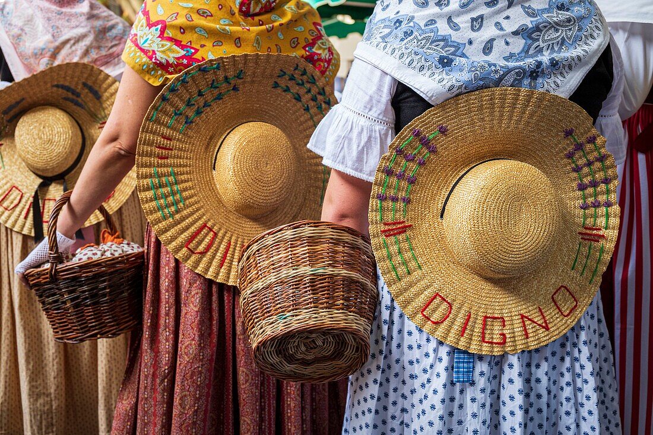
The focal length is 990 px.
As the crow flies, the white lace glove at pixel (43, 253) to the embroidered straw hat at pixel (496, 219) is 0.9 meters.
The distance from the camera to the embroidered straw hat at pixel (496, 219) is 1.5 meters.
The camera is separated from the hat crown at pixel (502, 218) by 1.5 meters.
From where the picture was taken, the ruffled white sleeve at pixel (358, 123) is about 1.6 meters away.
